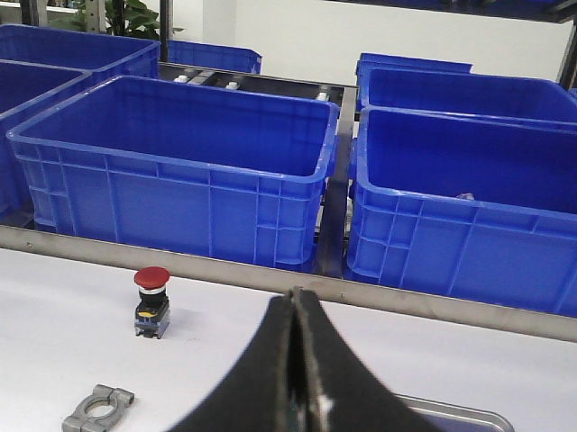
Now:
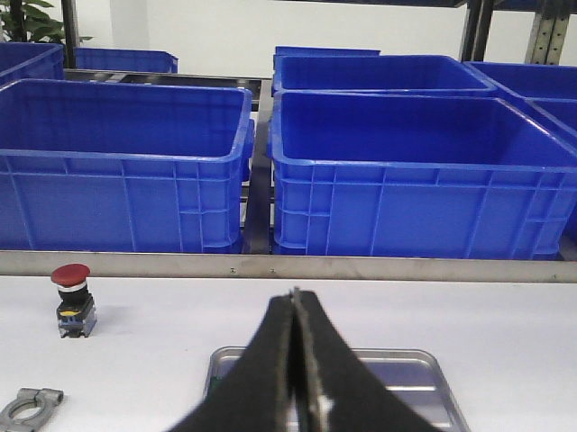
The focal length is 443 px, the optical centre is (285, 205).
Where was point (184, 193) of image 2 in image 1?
[263, 207]
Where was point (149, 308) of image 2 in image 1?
[218, 317]
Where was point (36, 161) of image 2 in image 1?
[131, 162]
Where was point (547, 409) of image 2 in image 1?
out of view
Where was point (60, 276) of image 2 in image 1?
[143, 278]
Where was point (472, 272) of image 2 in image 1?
[560, 328]
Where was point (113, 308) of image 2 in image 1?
[185, 311]
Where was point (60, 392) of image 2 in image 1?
[132, 395]
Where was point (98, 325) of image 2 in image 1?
[170, 327]
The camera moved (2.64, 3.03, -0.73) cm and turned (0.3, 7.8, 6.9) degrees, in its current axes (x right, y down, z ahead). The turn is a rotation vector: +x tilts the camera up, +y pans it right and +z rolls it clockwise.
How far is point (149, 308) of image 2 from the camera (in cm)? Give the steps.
Same point in image 1: (218, 317)
Lens distortion: small
Corrected for the turn = (218, 317) rotated by (-0.3, -7.8, -6.9) degrees = (169, 334)
Shift in y = 334 - 308 = 26 px
Pixels from centre = 334 - 205 = 129 px
Depth = (focal length * move down - pixels from centre * move ahead) / shift = (443 * 3.03 - 129 * (-0.73)) / 26 = (1342.29 - (-94.17)) / 26 = 1436.46 / 26 = 55.2 cm
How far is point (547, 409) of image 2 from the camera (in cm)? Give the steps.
Same point in image 1: out of view, so can't triangulate
Estimated depth ≈ 42.3 cm
